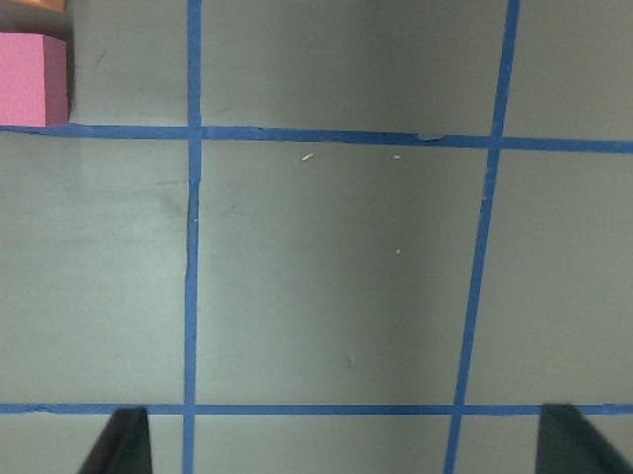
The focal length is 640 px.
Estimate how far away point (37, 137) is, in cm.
48.0
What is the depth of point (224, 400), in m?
0.54
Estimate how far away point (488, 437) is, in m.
0.56
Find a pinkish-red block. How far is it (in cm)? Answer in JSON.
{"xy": [7, 77], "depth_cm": 42.2}
